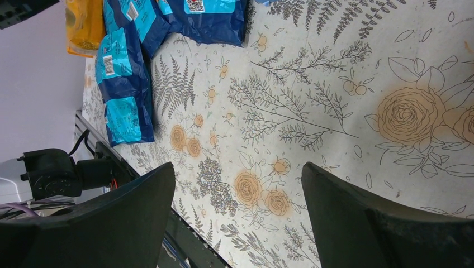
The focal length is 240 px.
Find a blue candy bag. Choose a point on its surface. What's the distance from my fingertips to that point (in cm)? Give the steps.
Where the fingertips would meet: at (237, 166), depth: about 14.9 cm
Blue candy bag: at (122, 76), depth: about 39.2 cm
Forward = object depth - fingertip depth = 39.2 - 14.9 = 24.3 cm
Right of the fingertips: about -19.0 cm
Down from the fingertips: about -11.6 cm
Distance = sqrt(forward^2 + right^2 + down^2) = sqrt(24.3^2 + (-19.0)^2 + (-11.6)^2) = 33.0 cm
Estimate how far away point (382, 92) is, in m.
0.18
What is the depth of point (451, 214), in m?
0.16
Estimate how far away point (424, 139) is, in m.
0.17
